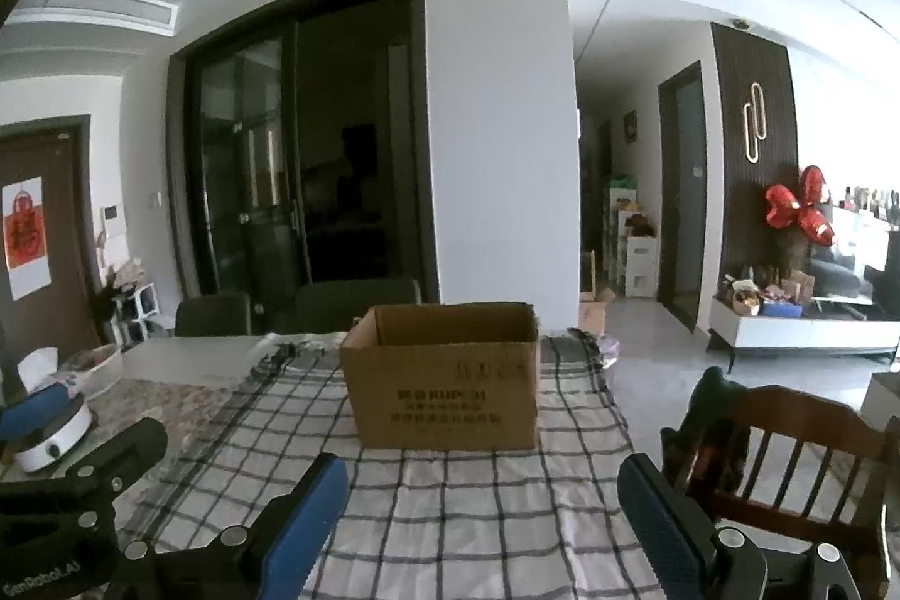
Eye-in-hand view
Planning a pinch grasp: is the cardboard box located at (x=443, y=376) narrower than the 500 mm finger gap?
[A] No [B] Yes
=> B
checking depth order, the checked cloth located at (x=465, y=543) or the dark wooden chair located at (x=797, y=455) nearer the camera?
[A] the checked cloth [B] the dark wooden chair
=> A
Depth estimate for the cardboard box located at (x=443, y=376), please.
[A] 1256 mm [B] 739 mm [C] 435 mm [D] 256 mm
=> C
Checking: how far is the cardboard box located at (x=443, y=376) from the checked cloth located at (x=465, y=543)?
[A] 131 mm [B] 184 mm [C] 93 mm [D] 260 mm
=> B
